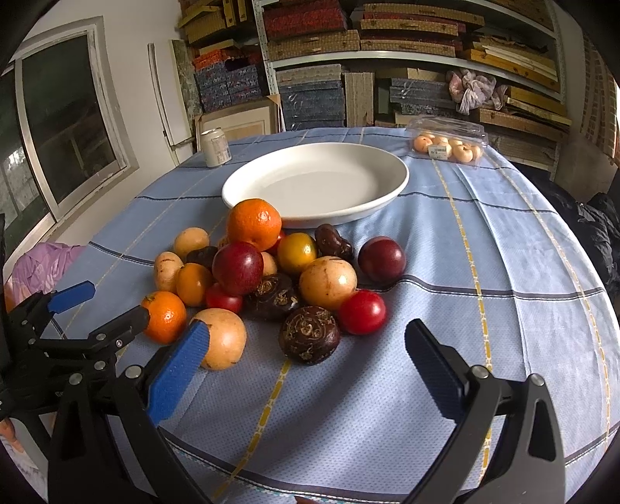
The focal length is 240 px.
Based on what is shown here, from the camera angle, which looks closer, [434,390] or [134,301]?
[434,390]

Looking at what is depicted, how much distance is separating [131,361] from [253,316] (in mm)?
132

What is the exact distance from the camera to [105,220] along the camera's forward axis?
0.95m

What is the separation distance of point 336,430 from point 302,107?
1513mm

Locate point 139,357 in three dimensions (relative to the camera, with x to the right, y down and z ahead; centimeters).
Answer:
(-15.3, 9.4, 16.4)

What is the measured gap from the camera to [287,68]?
3.630 ft

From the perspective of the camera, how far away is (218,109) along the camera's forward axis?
53.26 inches

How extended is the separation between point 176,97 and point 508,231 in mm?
1837

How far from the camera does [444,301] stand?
0.562 feet

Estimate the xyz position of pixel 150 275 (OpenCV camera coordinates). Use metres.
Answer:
(-0.193, 0.025, 0.249)

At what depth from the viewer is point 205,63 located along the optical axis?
1.17 m

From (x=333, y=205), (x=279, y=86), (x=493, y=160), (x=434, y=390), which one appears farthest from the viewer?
(x=279, y=86)

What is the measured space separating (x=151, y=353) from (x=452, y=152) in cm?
56.1

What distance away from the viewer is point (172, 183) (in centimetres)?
48.3

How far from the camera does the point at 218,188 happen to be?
0.41 meters

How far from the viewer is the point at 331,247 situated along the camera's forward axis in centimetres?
19.9

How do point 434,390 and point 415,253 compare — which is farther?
point 415,253
